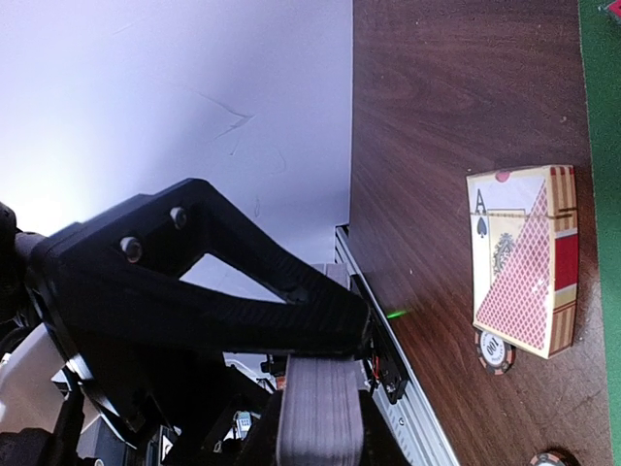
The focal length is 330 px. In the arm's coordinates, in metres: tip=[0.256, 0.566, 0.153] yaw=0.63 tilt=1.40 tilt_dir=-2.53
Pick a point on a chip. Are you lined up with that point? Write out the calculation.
Chip: at (497, 354)
Where the gripper would land if lowered straight down: (594, 324)
Offset right in the image ≈ -0.053 m
Offset up in the image ≈ -0.061 m
Image right, in the arm's axes = (cos(yaw), sin(yaw)) = (cos(0.63), sin(0.63)) = (0.808, 0.589)
Image up, in the arm's axes = (-sin(yaw), cos(yaw)) = (-0.589, 0.808)
Move = offset right · image right + offset up · image up = -0.053 · (0.808, 0.589) + (-0.061) · (-0.589, 0.808) = (-0.007, -0.081) m
Target = tip + move = (0.256, 0.566) + (-0.007, -0.081) = (0.249, 0.485) m
Length of the move = √((-0.007)² + (-0.081)²) = 0.081 m
Lined up (within 0.02 m)? 0.081 ≥ 0.02, so no
